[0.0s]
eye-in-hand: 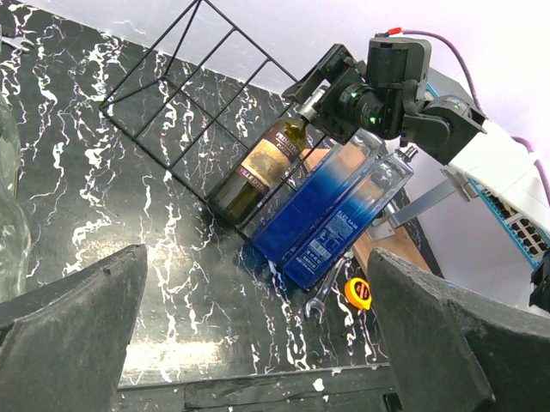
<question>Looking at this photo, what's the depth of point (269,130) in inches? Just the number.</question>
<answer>25.1</answer>
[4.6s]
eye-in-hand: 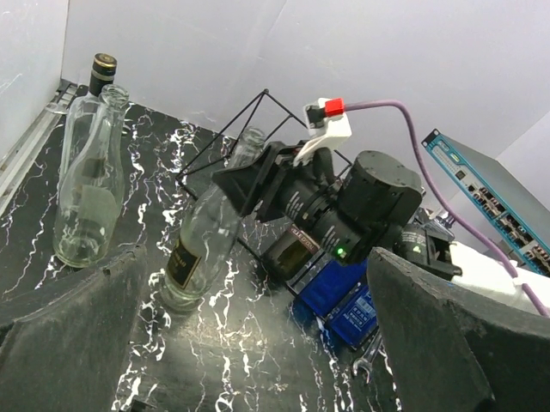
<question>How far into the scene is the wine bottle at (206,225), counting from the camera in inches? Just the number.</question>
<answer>19.3</answer>
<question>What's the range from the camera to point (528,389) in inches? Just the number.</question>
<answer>2.5</answer>
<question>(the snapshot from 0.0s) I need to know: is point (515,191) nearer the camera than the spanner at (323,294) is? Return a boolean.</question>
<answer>true</answer>
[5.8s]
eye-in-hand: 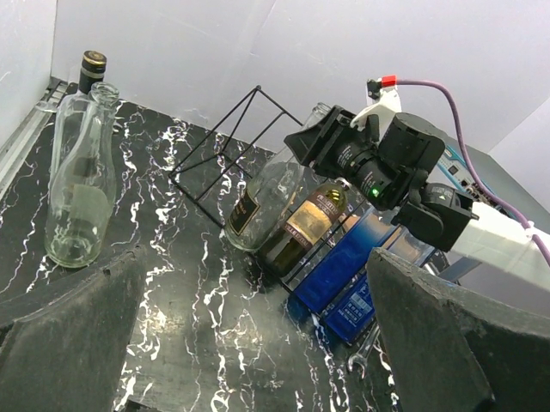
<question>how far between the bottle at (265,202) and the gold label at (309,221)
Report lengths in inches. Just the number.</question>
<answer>4.5</answer>
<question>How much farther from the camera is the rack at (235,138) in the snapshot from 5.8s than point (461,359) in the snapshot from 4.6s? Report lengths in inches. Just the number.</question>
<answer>36.9</answer>
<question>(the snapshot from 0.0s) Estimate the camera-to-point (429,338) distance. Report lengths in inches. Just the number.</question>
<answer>3.8</answer>
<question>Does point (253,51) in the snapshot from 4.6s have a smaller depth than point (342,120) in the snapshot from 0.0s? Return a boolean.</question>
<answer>false</answer>
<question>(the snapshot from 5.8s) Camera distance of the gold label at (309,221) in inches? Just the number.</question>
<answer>27.6</answer>
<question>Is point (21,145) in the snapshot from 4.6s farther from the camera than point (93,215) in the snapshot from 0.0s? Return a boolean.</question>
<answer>true</answer>
